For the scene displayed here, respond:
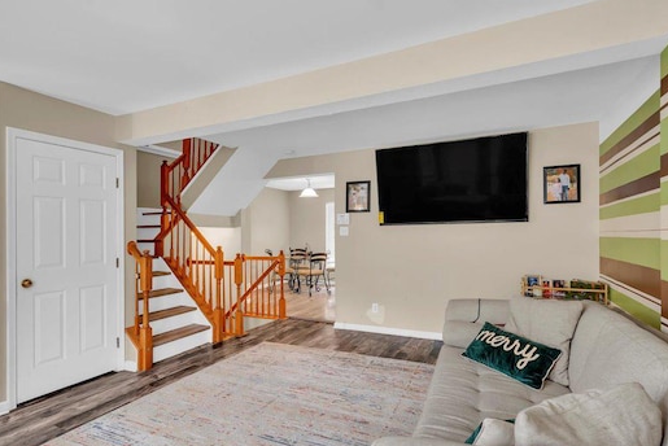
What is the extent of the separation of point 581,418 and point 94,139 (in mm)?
3891

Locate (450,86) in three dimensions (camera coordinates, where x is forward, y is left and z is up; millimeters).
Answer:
(2299, -708, 832)

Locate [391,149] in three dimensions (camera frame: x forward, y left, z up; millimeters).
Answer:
(4540, -687, 888)

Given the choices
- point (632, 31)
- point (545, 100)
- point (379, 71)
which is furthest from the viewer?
point (545, 100)

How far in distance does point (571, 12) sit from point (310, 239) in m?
7.74

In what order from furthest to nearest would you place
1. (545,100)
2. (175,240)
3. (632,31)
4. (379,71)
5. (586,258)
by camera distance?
(175,240), (586,258), (545,100), (379,71), (632,31)

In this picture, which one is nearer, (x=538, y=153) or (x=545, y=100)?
(x=545, y=100)

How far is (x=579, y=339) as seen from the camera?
211 centimetres

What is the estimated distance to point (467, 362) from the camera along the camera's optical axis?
237cm

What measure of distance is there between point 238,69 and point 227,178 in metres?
2.72

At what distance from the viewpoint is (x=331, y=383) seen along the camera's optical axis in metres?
2.99

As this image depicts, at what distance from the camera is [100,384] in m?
3.07

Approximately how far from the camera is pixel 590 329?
80.2 inches

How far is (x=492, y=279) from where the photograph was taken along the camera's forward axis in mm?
4180

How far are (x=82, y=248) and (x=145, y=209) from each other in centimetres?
166

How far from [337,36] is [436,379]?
2.09 m

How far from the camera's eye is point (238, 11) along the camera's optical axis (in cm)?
191

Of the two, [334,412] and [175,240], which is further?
[175,240]

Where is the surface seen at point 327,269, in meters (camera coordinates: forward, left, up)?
(8.19, 0.16, -1.04)

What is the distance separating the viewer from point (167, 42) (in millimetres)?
2210

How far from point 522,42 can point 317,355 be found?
3.07 metres

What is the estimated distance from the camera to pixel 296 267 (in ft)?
25.2

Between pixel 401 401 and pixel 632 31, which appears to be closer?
pixel 632 31
